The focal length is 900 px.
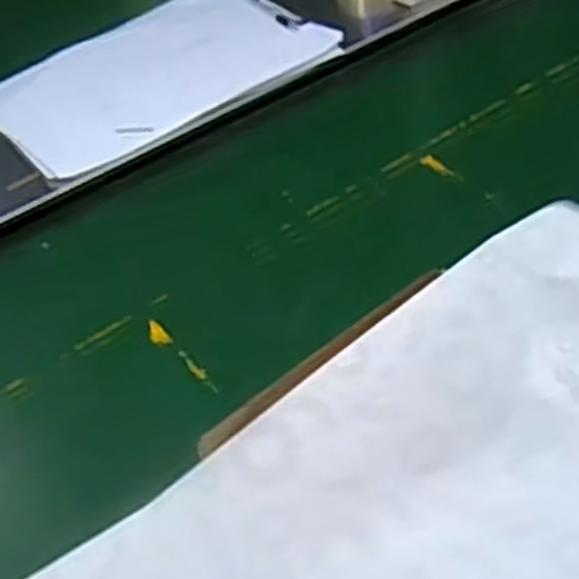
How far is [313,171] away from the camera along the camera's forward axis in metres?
1.122

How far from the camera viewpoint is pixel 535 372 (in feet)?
2.070

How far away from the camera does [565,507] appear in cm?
51.2

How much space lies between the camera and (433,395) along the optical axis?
63.0 cm

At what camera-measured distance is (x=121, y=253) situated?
102.2 cm

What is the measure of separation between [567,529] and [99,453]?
47.6 centimetres

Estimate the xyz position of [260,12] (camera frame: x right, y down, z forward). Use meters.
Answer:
(-0.040, -0.393, 1.303)

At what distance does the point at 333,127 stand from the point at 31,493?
24.58 inches

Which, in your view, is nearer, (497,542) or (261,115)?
(497,542)

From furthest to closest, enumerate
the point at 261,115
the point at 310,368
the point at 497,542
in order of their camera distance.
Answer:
the point at 261,115 > the point at 310,368 > the point at 497,542

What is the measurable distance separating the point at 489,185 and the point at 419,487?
1.796ft

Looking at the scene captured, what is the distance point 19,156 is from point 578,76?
0.759 metres

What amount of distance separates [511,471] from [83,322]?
0.517 meters

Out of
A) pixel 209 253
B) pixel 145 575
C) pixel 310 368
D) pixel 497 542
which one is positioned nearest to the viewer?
pixel 497 542

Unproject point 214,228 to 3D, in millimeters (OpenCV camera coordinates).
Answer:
(-84, -70, 1047)

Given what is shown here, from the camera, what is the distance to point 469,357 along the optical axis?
0.641 m

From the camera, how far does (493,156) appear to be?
1.093 m

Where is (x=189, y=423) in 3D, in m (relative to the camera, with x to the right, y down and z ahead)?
(-0.092, 0.126, 0.842)

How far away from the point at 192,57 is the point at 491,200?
1.498 feet

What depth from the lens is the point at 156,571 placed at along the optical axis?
0.600 metres

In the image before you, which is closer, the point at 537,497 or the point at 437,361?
the point at 537,497

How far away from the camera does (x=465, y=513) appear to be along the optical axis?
1.829 feet
